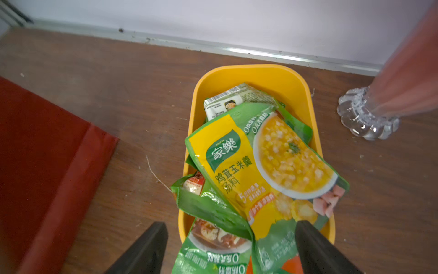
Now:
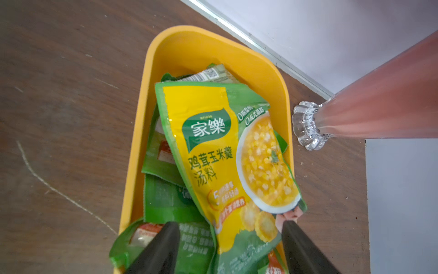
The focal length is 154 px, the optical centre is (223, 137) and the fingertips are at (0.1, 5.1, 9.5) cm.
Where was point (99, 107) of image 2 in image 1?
[178, 132]
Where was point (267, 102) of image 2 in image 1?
[272, 105]
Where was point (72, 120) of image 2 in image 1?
[166, 142]
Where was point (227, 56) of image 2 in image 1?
[248, 76]
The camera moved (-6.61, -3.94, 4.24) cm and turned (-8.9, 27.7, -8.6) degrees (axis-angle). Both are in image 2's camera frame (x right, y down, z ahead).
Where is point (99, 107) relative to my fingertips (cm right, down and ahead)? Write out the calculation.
In image 1: (178, 132)
Lens distortion: small
Corrected for the turn = (178, 132) rotated by (8.9, -27.7, 8.6) degrees = (76, 85)
Shift in x = 76 - 99 = -23 px
Pixels from centre = 76 - 223 = -147 px
Depth = (focal length * move right - pixels from centre * move ahead) / shift = (154 * (-6.61) - (-147) * 4.24) / (-23) = (-1017.94 - (-623.28)) / (-23) = -394.66 / (-23) = 17.2 cm
Right of the camera: about -13.9 cm
Down from the camera: about -3.1 cm
Offset = (right, down, depth) - fingertips = (-13.9, -3.1, 17.2) - (0.1, 5.1, 9.5) = (-14.0, -8.2, 7.7) cm
Would the fingertips close on that exact spot? no
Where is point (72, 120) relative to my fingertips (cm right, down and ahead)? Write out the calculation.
In image 1: (166, 142)
Lens distortion: small, but non-square pixels can throw off triangulation
Depth by eye: about 15.7 cm
Right of the camera: about -15.5 cm
Down from the camera: about -1.6 cm
Offset = (right, down, depth) - fingertips = (-15.5, -1.6, 15.7) - (0.1, 5.1, 9.5) = (-15.6, -6.7, 6.2) cm
Would the fingertips close on that exact spot? no
